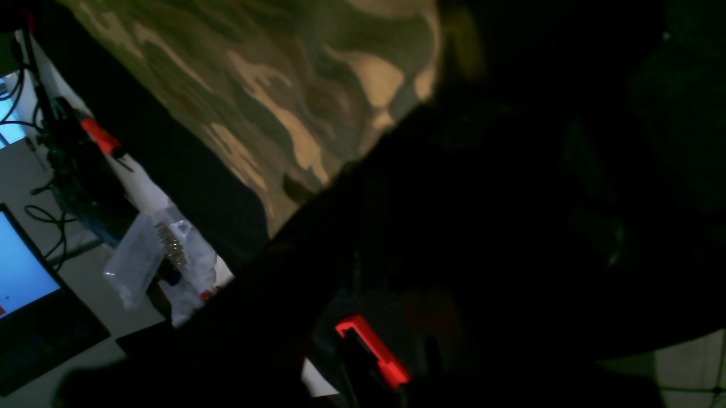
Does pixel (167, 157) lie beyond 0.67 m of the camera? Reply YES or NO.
NO

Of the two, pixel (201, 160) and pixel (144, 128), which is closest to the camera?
pixel (201, 160)

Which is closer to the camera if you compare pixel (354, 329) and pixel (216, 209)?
pixel (354, 329)

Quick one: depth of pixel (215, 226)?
approx. 0.29 m

